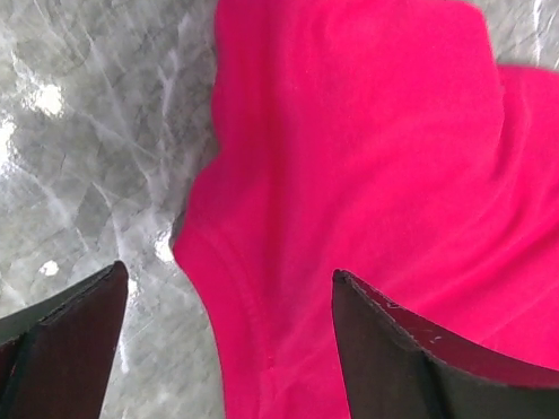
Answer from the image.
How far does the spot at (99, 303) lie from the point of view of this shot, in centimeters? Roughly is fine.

12 cm

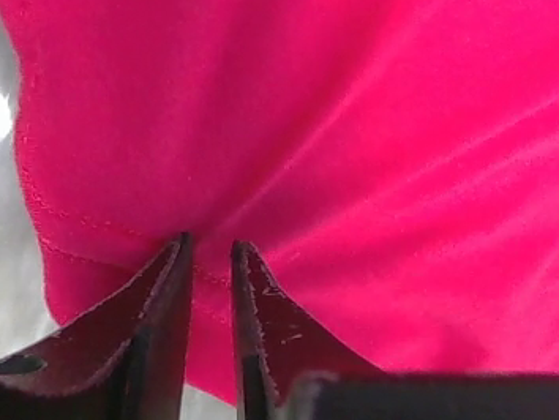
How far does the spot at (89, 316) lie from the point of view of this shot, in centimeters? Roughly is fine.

9 cm

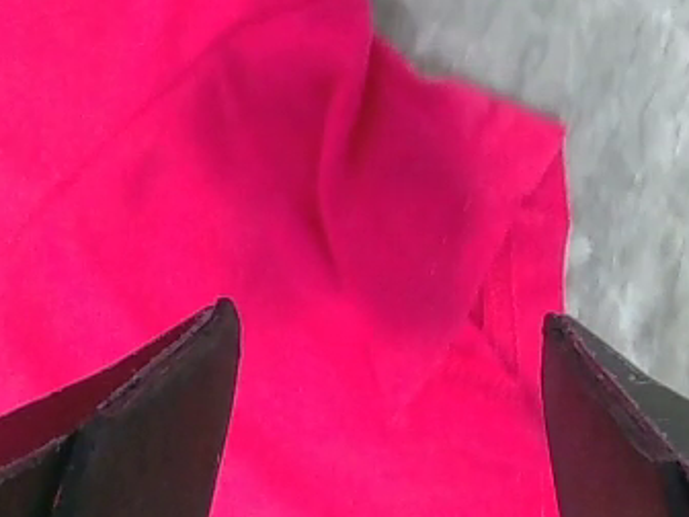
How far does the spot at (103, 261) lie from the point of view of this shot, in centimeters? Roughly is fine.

20 cm

